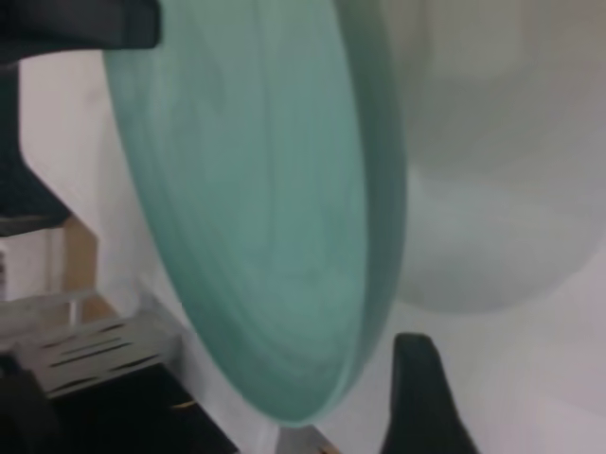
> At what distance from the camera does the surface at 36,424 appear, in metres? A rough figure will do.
about 0.47m
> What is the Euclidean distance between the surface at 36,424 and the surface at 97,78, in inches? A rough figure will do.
about 12in
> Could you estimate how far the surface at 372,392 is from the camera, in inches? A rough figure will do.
about 13in
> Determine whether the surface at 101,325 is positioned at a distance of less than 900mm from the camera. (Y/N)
N
